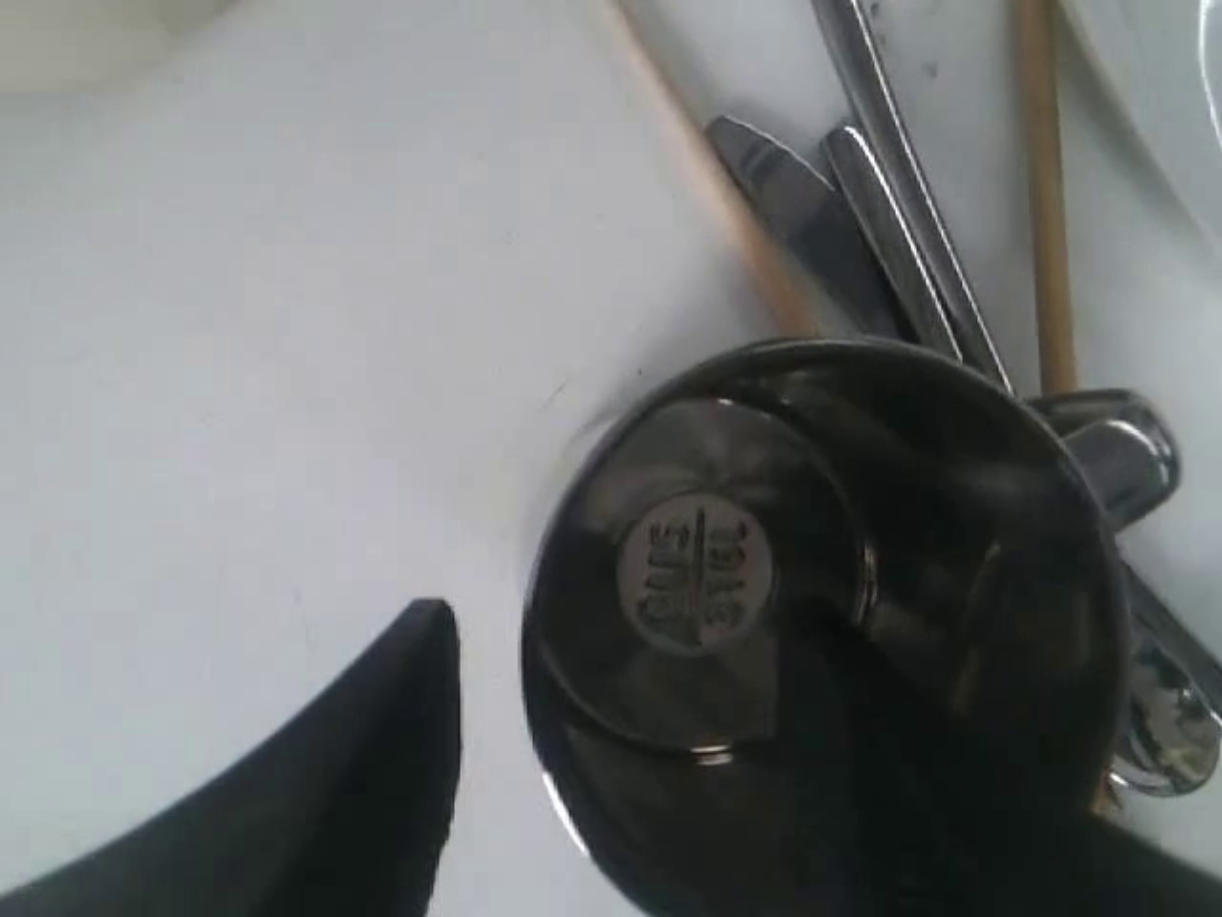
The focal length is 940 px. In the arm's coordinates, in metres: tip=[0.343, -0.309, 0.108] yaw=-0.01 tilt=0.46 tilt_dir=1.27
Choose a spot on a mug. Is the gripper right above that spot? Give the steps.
Mug: at (695, 572)
Spot straight below the gripper: (564, 599)
Error right in the picture ≈ 0.028 m
Error up in the picture ≈ 0.005 m
Picture right, in the arm's axes = (cos(yaw), sin(yaw)) = (cos(-0.01), sin(-0.01)) = (1.000, -0.010)
Picture up, in the arm's axes = (-sin(yaw), cos(yaw)) = (0.010, 1.000)
Move = error right · picture right + error up · picture up = 0.028 · (1.000, -0.010) + 0.005 · (0.010, 1.000) = (0.028, 0.005) m
New position = tip + move = (0.343, -0.309) + (0.028, 0.005) = (0.371, -0.304) m
Distance to move = √(0.028² + 0.005²) = 0.028 m
Lined up (within 0.02 m)? 0.028 ≥ 0.02, so no
